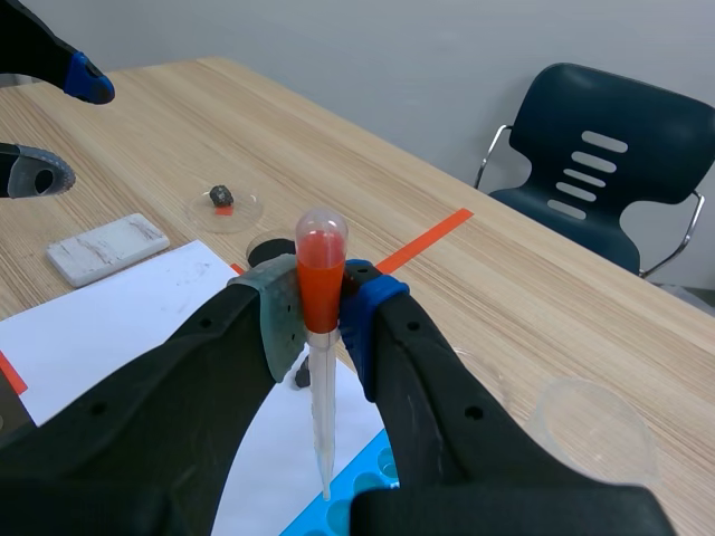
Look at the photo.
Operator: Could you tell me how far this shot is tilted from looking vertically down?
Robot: 48 degrees
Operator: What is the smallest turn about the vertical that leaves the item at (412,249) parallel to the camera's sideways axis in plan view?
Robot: 48 degrees
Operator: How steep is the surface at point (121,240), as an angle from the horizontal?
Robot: 0 degrees
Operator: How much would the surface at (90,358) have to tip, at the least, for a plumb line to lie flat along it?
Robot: 90 degrees
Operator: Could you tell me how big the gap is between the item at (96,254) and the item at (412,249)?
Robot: 23.0 centimeters
